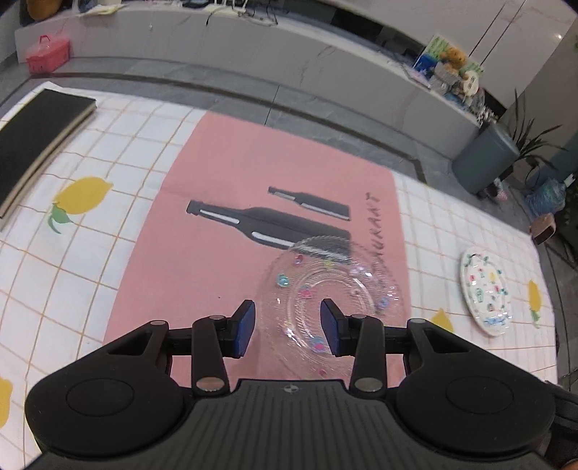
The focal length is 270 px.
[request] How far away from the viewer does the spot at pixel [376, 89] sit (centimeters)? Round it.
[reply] Around 112 cm.
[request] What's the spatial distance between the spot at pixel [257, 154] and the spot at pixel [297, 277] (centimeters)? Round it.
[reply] Around 16 cm.
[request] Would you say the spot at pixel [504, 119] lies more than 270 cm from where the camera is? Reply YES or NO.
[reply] NO.
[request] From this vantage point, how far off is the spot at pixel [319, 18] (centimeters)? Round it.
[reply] Around 106 cm.
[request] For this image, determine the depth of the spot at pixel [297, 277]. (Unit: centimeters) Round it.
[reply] Around 25 cm.
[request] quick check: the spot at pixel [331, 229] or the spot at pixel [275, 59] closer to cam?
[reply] The spot at pixel [331, 229].
